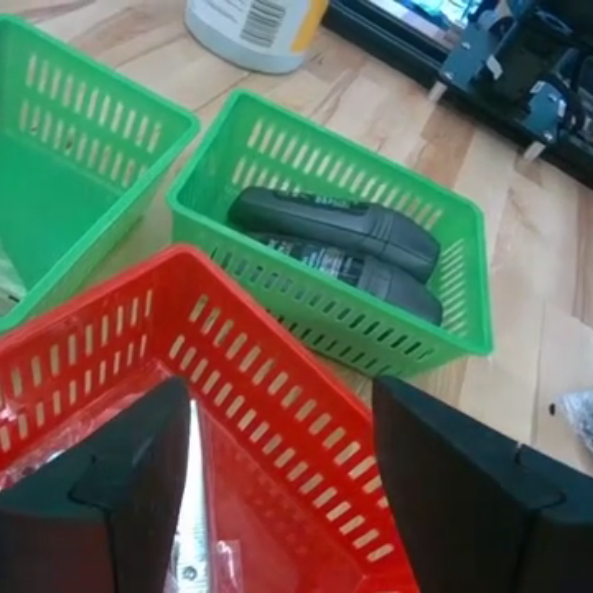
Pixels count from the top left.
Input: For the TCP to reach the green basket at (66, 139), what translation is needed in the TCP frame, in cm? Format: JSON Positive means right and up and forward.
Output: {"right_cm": -10.3, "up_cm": 4.0, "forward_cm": 19.7}
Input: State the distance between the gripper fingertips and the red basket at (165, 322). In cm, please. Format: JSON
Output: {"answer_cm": 11.8}
